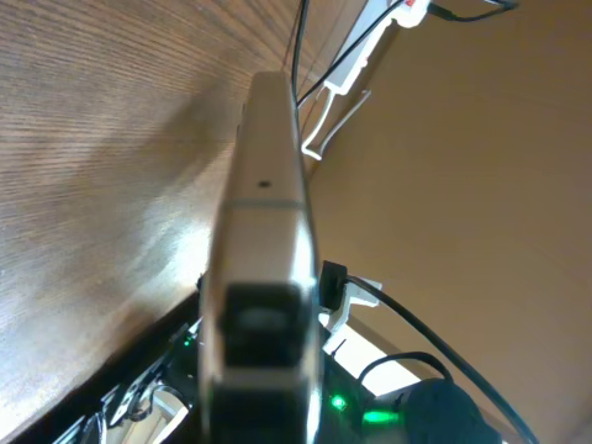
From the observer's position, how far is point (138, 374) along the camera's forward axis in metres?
0.391

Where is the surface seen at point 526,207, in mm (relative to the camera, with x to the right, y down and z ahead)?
(456, -28, 819)

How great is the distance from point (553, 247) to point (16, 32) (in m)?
0.925

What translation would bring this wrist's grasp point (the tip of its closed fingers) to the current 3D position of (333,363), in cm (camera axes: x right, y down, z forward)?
(3.6, 7.9, 22.8)

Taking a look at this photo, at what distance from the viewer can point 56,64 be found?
0.132 metres

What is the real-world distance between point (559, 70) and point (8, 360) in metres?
0.930

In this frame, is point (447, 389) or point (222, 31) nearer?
point (222, 31)

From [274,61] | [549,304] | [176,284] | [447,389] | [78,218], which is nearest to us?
[78,218]

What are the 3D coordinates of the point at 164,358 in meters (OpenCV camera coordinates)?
(-0.145, 0.151, 0.433)

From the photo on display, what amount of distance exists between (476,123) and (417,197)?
0.186m

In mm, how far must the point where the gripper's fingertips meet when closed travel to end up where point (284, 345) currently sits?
45

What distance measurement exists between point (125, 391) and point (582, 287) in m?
0.851

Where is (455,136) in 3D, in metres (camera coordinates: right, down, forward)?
(0.326, -0.176, 0.838)

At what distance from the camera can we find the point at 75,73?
142mm

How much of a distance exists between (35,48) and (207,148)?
6.62 inches

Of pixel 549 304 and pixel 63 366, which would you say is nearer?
pixel 63 366

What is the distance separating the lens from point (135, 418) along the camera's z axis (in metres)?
0.421

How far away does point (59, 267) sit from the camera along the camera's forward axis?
0.202 metres

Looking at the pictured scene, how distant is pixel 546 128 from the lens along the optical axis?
0.789 m

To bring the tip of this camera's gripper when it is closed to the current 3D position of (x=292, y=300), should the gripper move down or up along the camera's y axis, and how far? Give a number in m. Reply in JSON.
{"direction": "up", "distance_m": 0.024}

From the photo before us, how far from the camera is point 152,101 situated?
195 millimetres

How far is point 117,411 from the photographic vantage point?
380mm

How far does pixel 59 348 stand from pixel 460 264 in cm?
80.0

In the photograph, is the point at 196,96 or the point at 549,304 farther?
the point at 549,304

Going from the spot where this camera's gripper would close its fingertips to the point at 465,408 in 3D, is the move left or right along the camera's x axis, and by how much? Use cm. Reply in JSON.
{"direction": "right", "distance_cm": 11.4}

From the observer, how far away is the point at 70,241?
0.198 metres

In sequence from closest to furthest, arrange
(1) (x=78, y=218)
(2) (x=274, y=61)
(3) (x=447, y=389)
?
1. (1) (x=78, y=218)
2. (3) (x=447, y=389)
3. (2) (x=274, y=61)
